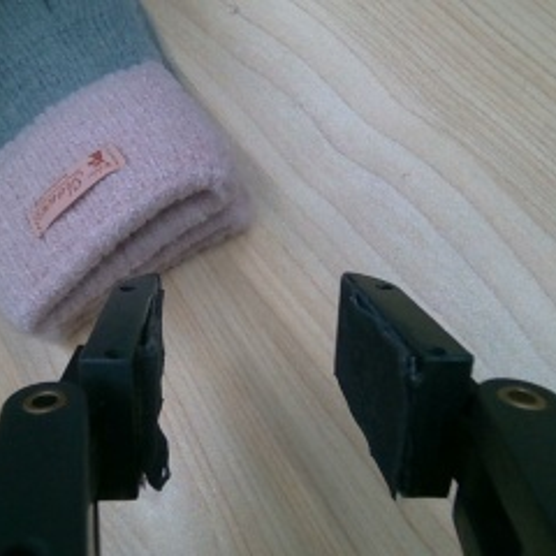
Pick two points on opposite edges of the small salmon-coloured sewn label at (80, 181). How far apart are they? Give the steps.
Physical span ≈ 3.4 cm
Edge pixels: (30, 224), (116, 151)
Span in pixels = √((116 − 30)² + (224 − 151)²) = 113 px
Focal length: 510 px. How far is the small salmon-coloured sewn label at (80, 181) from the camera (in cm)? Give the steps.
Depth = focal length × physical span / span in pixels = 510 × 3.4 / 113 = 15.3 cm
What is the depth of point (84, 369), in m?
0.070
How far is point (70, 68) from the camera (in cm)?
18.2
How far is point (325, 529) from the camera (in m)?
0.138
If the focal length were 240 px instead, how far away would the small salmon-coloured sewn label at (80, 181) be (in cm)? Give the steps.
Depth = focal length × physical span / span in pixels = 240 × 3.4 / 113 = 7.2 cm
